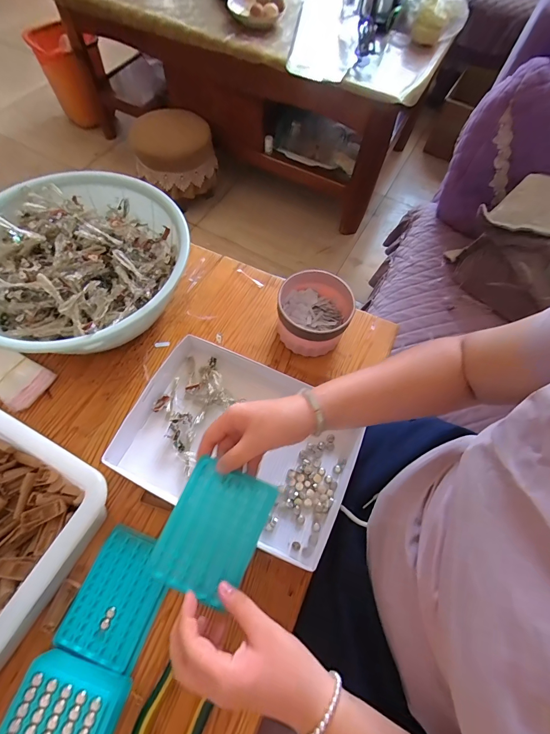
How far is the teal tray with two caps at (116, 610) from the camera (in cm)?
39.8
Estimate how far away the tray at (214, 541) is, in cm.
35.7
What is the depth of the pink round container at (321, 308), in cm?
54.2
